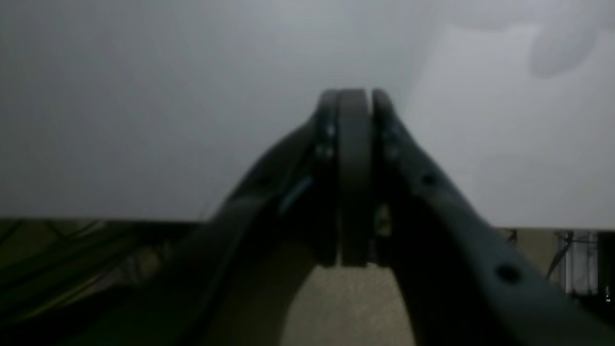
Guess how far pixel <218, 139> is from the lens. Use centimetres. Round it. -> 18 cm.
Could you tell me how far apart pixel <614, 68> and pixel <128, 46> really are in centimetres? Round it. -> 20 cm.
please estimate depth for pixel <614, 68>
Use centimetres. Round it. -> 14 cm.
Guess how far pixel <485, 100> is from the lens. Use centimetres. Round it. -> 15 cm.
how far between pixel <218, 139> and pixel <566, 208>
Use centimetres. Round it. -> 14 cm.
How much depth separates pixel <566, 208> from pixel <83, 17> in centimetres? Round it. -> 4 cm.
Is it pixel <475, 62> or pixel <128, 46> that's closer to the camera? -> Pixel <475, 62>.
